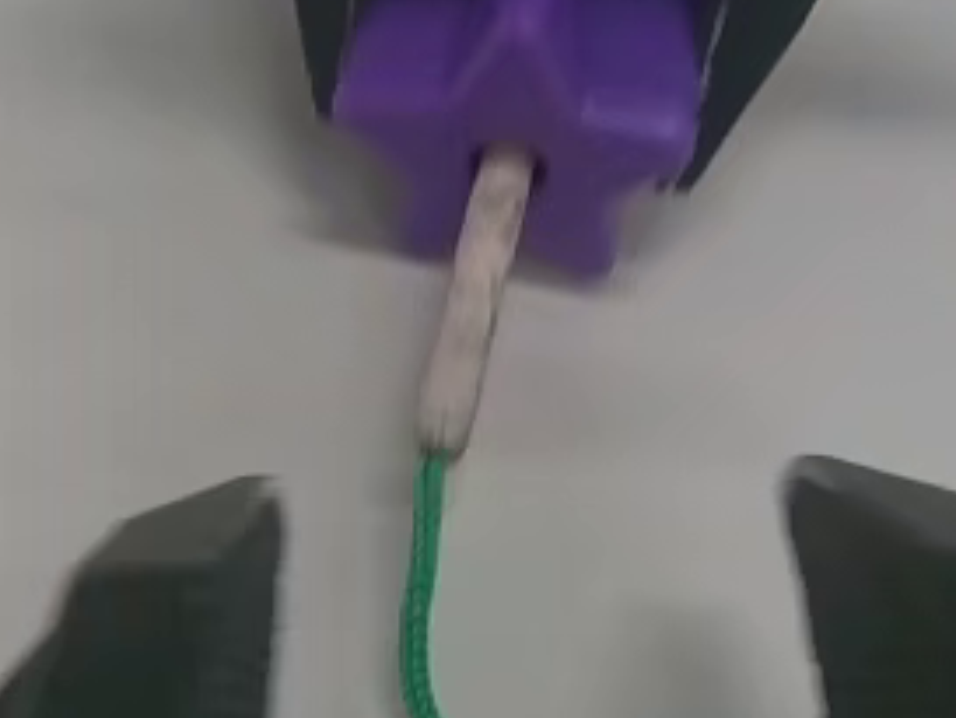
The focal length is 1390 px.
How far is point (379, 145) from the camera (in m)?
0.125
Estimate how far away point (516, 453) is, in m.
0.125
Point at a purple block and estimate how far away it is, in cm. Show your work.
Position in the image: (534, 26)
Endpoints: (358, 30), (698, 74)
Span in pixels = √((698 - 358)² + (74 - 30)²) = 343 px
Real span ≈ 3.1 cm
Distance from the camera = focal length × real span / span in pixels = 1390 × 3.1 / 343 = 12.6 cm
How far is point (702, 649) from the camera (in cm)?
11.5
